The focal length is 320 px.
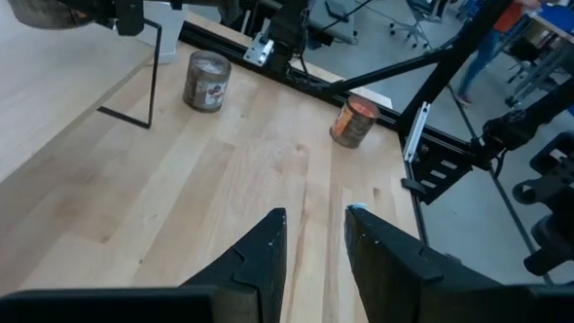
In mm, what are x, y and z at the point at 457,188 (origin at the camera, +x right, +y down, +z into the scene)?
(1320, 207, 2431)

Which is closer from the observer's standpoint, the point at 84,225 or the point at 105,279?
the point at 105,279

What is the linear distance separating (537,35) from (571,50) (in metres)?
0.793

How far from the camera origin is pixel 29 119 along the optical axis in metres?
0.276

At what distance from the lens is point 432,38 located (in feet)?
14.288

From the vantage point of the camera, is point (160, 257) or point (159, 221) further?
point (159, 221)

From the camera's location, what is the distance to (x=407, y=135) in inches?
32.25

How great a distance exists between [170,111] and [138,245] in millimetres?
271

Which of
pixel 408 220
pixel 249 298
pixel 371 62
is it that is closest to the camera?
pixel 249 298

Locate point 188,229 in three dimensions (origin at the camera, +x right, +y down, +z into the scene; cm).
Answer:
(-13.3, 9.1, 42.1)

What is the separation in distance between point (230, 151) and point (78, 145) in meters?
0.227

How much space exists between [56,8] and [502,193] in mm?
3063

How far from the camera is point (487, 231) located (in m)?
2.182

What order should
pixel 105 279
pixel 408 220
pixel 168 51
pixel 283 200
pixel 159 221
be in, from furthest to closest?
1. pixel 168 51
2. pixel 408 220
3. pixel 283 200
4. pixel 159 221
5. pixel 105 279

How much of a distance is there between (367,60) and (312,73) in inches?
109.95

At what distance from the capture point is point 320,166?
2.019ft

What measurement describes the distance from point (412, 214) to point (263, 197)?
12.22 inches

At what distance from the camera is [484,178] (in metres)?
2.695

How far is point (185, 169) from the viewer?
0.488m

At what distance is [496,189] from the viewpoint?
264.2 centimetres

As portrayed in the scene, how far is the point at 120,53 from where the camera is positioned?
15.26 inches

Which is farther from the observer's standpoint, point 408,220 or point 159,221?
point 408,220

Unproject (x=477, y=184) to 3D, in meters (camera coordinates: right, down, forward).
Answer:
(1.557, 0.187, 2.573)
